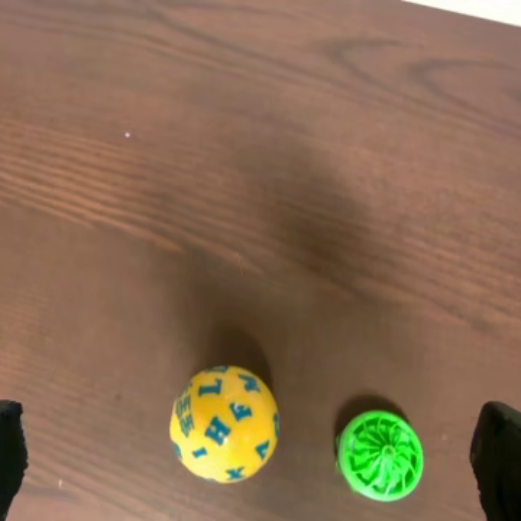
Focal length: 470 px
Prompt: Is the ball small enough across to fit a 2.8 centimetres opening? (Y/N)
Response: N

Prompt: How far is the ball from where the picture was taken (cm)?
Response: 25.2 centimetres

